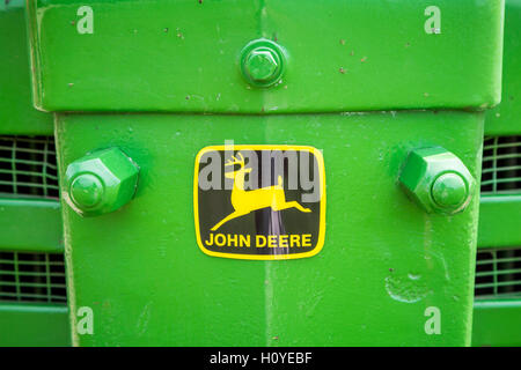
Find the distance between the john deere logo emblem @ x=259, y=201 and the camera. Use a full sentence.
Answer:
Relative to the camera, the john deere logo emblem @ x=259, y=201 sits at a depth of 432 millimetres.
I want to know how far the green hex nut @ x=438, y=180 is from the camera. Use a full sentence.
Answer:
From where the picture was taken, the green hex nut @ x=438, y=180 is about 417 millimetres away.
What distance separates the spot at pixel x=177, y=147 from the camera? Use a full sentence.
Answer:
The spot at pixel x=177, y=147 is at a depth of 443 millimetres.
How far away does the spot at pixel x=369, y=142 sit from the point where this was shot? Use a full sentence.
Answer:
The z-distance from the camera to the spot at pixel x=369, y=142 is 440 millimetres.
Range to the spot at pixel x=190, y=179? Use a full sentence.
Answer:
Judging by eye, the spot at pixel x=190, y=179 is 444 millimetres from the camera.
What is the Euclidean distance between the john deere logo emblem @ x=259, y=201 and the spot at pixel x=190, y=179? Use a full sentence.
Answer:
The vector from the john deere logo emblem @ x=259, y=201 to the spot at pixel x=190, y=179 has a length of 45 millimetres.
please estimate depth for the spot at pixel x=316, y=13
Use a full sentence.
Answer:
The depth of the spot at pixel x=316, y=13 is 417 millimetres.
